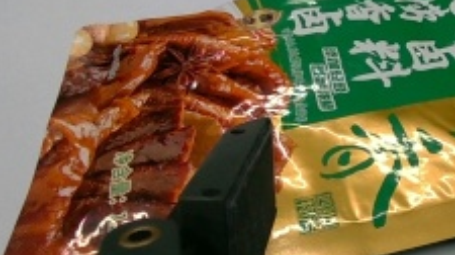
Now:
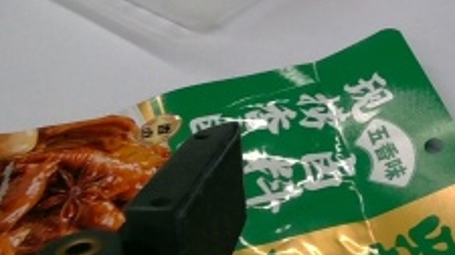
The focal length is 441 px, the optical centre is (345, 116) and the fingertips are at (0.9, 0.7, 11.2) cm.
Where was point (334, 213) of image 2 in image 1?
[447, 88]
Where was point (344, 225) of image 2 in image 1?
out of view
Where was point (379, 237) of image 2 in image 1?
out of view
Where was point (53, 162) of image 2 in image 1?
[161, 44]
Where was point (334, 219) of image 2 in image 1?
[448, 92]
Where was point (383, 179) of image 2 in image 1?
out of view
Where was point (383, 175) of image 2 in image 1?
out of view
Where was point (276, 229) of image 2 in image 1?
[391, 99]
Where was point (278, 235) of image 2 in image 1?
[395, 103]
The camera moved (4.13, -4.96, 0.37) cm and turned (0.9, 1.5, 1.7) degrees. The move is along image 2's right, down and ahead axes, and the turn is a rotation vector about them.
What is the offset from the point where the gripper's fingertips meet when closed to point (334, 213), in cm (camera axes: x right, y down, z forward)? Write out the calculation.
Same point in image 1: (447, 88)
Lens distortion: small
Without the rotation = (447, 88) rotated by (-0.9, -1.5, -1.7) degrees = (434, 92)
Parallax in y = 92 - 213 = -121 px
Pixels from centre = 92 - 116 = -24 px
Depth = (focal length · move down - pixels from centre · move ahead) / parallax = (441 · (-4.96) - (-24) · 0.37) / (-121) = (-2187.36 - (-8.88)) / (-121) = -2178.48 / (-121) = 18.0 cm
Right of the camera = (x - centre x) · depth / focal length = (334 - 345) · 18.0 / 441 = -0.4 cm
Down from the camera = (y - centre y) · depth / focal length = (213 - 116) · 18.0 / 441 = 4.0 cm
Offset = (right, down, depth) - fingertips = (-0.4, 4.0, 18.0) - (0.9, 0.7, 11.2) = (-1.3, 3.3, 6.8) cm
Between the fingers? no
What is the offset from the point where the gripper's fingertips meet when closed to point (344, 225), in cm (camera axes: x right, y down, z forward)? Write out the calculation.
Same point in image 1: out of view, so can't triangulate
Estimated depth ≈ 17.5 cm
Right of the camera = (x - centre x) · depth / focal length = (344 - 345) · 17.5 / 441 = 0.0 cm
Down from the camera = (y - centre y) · depth / focal length = (225 - 116) · 17.5 / 441 = 4.3 cm
Offset = (right, down, depth) - fingertips = (0.0, 4.3, 17.5) - (0.9, 0.7, 11.2) = (-0.9, 3.6, 6.3) cm
Between the fingers? no
